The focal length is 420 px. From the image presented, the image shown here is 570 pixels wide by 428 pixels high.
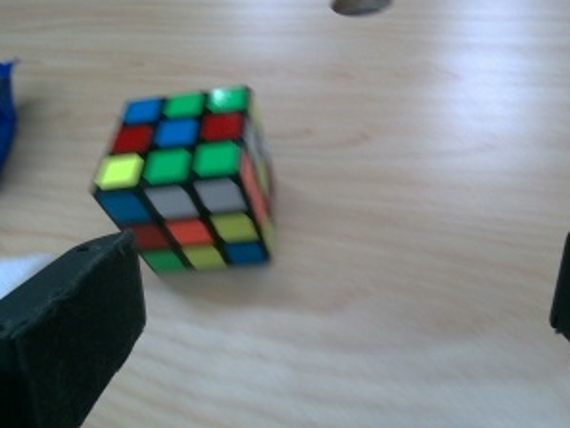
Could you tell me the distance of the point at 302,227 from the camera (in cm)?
19.9

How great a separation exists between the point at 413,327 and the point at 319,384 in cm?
4.2

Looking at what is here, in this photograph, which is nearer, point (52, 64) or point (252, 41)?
point (252, 41)

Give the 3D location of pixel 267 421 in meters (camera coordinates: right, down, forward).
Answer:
(-0.006, 0.073, 0.147)

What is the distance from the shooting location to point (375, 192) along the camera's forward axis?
8.05 inches

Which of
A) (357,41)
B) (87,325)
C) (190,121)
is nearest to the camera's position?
(87,325)

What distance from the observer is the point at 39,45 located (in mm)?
380

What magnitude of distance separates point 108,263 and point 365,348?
10.9cm

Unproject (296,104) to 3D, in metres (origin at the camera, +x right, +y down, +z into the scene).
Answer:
(0.008, -0.068, 0.261)

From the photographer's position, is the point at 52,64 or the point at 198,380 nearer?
the point at 198,380

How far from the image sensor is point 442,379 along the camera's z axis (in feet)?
0.471

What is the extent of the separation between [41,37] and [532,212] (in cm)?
42.4

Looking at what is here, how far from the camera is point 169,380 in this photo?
0.163 m

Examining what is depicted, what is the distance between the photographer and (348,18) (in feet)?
1.055

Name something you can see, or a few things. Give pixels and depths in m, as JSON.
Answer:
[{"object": "cube", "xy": [189, 181], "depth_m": 0.154}]

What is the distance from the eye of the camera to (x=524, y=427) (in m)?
0.129

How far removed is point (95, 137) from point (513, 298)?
10.08 inches

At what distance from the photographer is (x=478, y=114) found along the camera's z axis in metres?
0.227
